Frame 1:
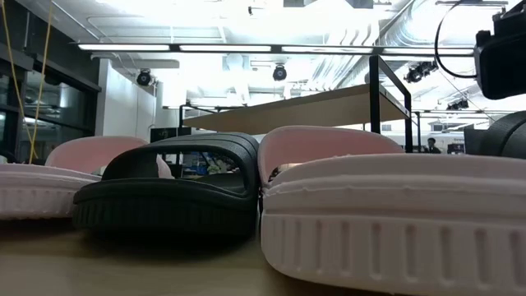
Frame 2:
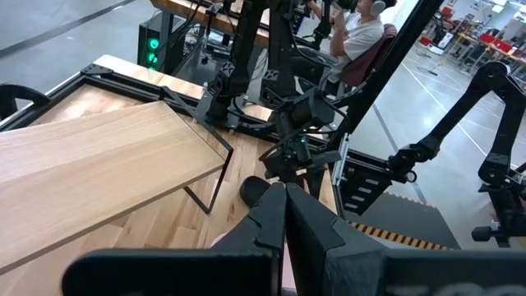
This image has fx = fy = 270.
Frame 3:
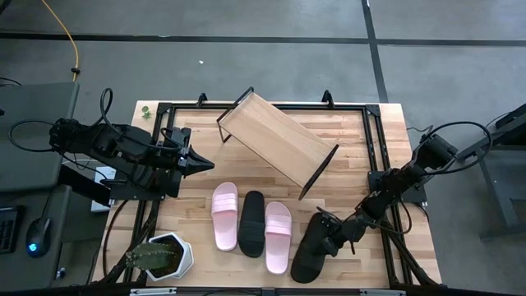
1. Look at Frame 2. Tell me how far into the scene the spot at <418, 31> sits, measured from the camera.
Approx. 58.9 centimeters.
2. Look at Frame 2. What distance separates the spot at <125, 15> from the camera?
Approx. 317.0 centimeters.
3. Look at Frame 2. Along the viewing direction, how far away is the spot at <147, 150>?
Approx. 42.2 centimeters.
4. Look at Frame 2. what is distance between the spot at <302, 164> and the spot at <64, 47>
Approx. 265.2 centimeters.
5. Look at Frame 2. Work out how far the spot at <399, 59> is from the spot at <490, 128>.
Approx. 606.9 centimeters.
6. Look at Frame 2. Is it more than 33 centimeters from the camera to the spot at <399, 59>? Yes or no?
Yes.
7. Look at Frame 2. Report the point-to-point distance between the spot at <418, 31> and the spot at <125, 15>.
Approx. 354.9 centimeters.
